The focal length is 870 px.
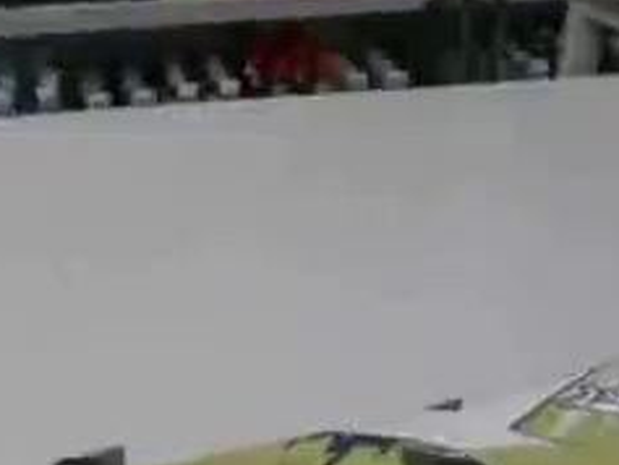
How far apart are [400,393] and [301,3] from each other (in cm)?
110.5

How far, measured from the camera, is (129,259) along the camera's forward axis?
0.45m

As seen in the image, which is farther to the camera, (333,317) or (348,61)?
(348,61)

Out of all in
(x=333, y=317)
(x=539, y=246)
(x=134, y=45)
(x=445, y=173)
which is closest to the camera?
(x=333, y=317)

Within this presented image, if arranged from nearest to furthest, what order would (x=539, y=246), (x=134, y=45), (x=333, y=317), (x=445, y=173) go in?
(x=333, y=317) → (x=539, y=246) → (x=445, y=173) → (x=134, y=45)

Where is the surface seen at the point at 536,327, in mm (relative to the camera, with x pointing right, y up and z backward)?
(101, -43, -400)

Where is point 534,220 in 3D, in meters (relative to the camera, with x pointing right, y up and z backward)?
(0.124, 0.006, -0.500)

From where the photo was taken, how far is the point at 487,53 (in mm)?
1404

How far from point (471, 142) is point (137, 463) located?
0.38 meters

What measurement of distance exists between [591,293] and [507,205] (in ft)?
0.34

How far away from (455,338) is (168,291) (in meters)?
0.14

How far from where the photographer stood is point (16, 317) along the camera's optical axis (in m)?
0.39

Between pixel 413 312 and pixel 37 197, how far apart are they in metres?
0.24

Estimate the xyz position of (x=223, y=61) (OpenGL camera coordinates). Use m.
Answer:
(-0.156, 0.301, -1.523)

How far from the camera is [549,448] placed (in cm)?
30.5

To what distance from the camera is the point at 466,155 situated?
0.59m

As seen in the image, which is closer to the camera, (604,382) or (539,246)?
(604,382)

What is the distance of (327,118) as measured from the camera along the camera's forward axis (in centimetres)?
64.3

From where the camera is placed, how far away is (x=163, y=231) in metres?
0.48

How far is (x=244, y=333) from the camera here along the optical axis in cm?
38.7

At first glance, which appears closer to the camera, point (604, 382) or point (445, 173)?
point (604, 382)

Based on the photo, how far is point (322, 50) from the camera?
1.56m

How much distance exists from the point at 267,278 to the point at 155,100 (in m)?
1.01
